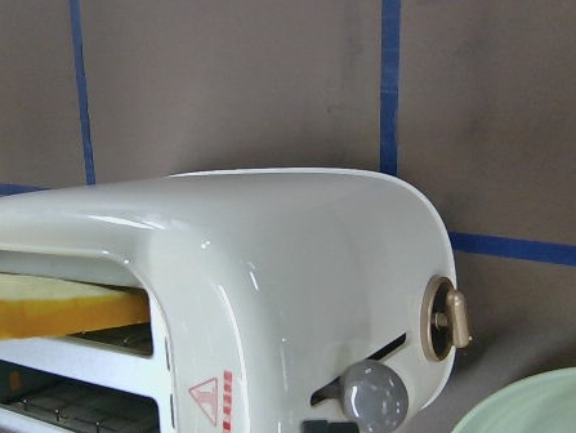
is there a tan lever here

yes

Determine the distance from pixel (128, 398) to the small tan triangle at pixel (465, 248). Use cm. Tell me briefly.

I can't spot any small tan triangle.

